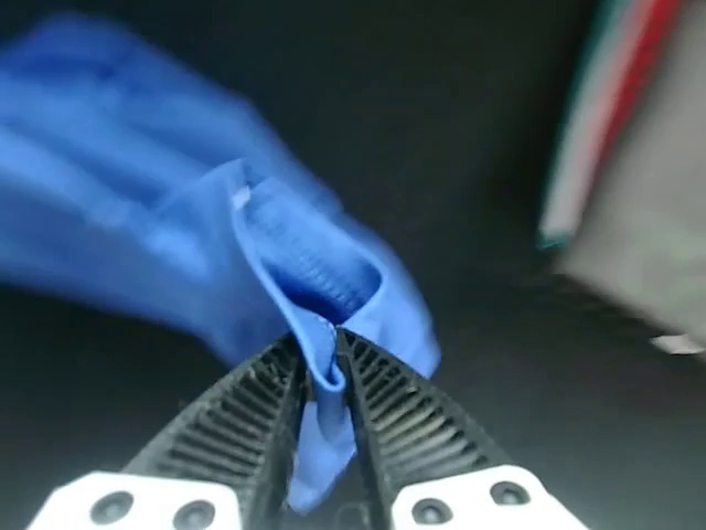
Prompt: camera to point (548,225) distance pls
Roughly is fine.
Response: About 0.27 m

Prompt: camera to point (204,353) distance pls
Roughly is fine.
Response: About 0.27 m

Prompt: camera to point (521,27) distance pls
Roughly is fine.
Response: About 0.28 m

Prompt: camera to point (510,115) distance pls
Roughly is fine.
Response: About 0.27 m

